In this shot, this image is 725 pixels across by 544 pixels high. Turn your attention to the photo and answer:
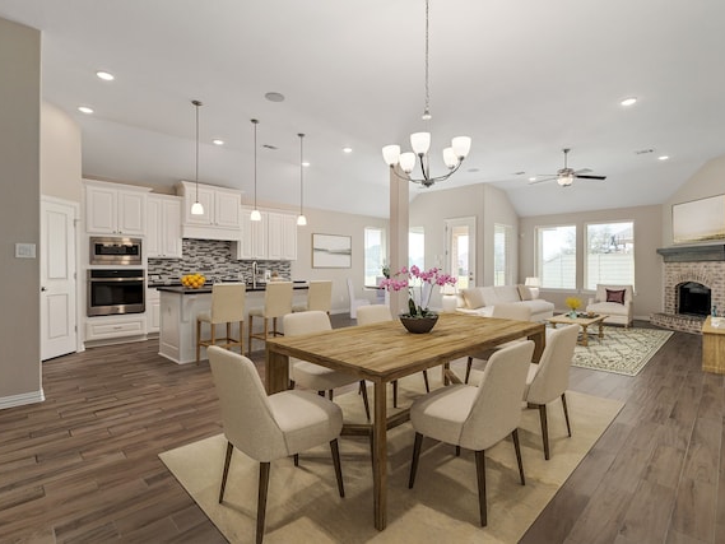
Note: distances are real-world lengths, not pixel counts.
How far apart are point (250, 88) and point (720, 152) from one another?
7.41m

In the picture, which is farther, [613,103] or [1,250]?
[613,103]

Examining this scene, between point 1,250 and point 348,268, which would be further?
point 348,268

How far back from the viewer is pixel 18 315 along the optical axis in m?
3.17

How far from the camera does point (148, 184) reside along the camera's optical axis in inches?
255

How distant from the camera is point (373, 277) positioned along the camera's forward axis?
1034cm

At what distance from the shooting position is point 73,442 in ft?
8.44

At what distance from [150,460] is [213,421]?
1.93 ft

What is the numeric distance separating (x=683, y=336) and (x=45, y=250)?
932cm

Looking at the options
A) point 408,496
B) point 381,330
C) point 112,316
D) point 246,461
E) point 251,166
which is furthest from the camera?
point 251,166

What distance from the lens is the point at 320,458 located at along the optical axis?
235 centimetres

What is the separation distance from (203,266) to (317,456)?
18.2ft

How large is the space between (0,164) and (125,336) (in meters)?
3.30

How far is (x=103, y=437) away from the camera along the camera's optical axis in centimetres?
265

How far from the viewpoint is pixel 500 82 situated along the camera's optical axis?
3653mm

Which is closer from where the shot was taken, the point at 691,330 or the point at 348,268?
the point at 691,330

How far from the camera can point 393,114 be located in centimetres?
441

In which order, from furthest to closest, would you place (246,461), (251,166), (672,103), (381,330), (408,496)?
(251,166) → (672,103) → (381,330) → (246,461) → (408,496)

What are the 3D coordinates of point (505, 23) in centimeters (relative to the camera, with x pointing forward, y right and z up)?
(278, 107, 186)

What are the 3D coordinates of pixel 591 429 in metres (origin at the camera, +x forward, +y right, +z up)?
(2.71, 1.69, -1.16)

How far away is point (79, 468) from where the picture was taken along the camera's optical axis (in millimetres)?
2257

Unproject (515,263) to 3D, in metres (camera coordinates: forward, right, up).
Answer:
(9.43, 3.90, 0.22)

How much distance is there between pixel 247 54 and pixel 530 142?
404 centimetres
